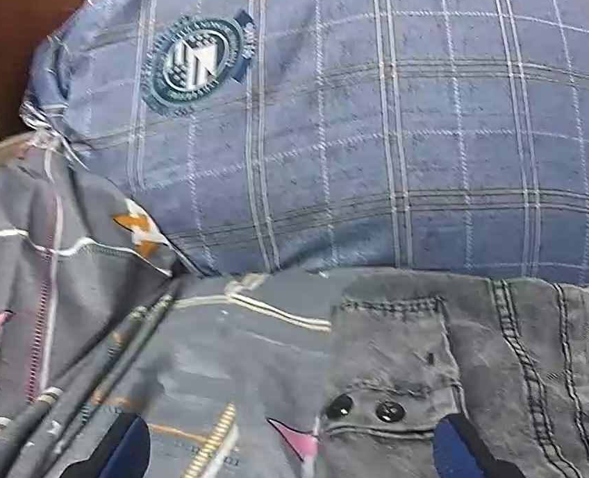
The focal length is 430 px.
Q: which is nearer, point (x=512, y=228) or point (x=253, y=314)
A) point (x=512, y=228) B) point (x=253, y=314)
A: B
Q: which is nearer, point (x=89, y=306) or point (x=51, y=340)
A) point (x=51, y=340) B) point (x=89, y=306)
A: A
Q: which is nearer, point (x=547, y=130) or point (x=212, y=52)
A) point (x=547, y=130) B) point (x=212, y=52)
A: A
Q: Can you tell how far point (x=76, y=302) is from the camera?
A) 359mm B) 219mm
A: A
